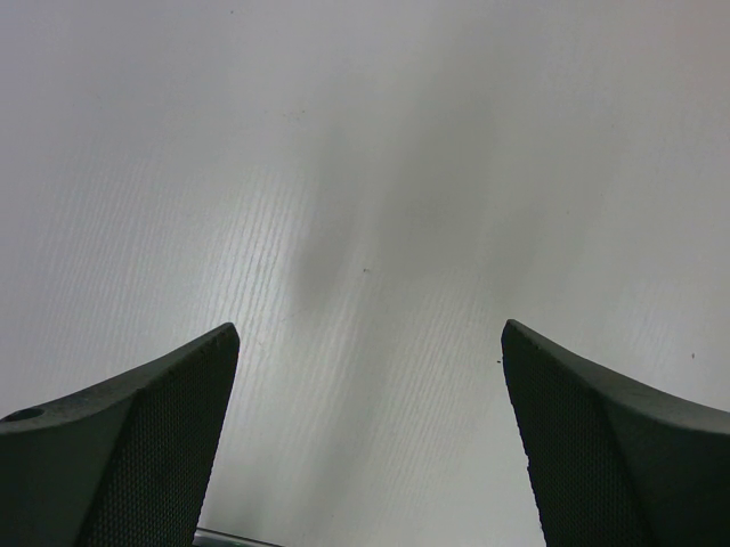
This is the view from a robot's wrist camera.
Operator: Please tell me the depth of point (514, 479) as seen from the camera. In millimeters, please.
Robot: about 312mm
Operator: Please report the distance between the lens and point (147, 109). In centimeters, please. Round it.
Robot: about 27cm
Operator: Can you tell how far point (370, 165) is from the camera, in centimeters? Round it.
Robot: about 28cm
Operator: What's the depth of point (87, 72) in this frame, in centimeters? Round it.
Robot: about 26cm
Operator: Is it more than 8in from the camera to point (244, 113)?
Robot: yes
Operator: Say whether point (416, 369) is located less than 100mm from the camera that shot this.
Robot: no
